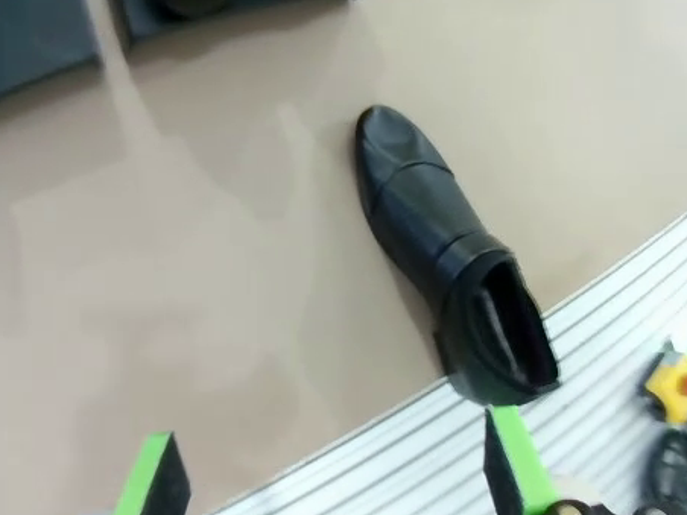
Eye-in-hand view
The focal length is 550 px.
I want to know how far the black shoe at [494, 345] is from the camera. It's roughly 404 millimetres from the lens.
Quick check: width of the black shoe at [494, 345]? That'd be about 71 millimetres.
